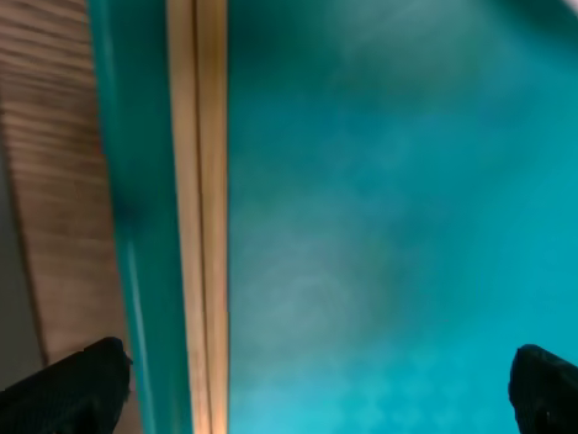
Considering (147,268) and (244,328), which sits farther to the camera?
(244,328)

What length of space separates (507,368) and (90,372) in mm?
153

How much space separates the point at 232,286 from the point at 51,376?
7.0 cm

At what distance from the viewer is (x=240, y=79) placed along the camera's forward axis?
11.2cm

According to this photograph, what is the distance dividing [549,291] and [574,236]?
24mm

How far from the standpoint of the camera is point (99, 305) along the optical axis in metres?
0.15

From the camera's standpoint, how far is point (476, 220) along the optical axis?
129 millimetres

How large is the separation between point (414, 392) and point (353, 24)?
142mm

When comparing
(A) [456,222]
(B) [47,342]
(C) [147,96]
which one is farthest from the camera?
(B) [47,342]

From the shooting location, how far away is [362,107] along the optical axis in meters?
0.12

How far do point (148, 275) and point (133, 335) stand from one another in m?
0.02

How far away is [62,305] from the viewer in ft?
0.48

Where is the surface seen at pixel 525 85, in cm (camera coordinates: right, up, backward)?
(6.9, 3.8, -11.1)

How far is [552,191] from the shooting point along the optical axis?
125mm

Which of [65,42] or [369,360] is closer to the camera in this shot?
[65,42]

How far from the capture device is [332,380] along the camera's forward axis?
0.525 ft

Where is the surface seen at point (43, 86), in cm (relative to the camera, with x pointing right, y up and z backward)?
(-6.8, 3.6, -11.6)

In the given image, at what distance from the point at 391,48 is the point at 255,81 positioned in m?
0.04

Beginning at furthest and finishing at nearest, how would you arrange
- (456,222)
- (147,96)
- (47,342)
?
(47,342)
(456,222)
(147,96)

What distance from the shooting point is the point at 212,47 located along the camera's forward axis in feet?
0.35

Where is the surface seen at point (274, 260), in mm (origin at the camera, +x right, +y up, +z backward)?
(-5, -15, -137)

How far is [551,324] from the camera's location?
14.8cm

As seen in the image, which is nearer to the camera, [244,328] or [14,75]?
[14,75]
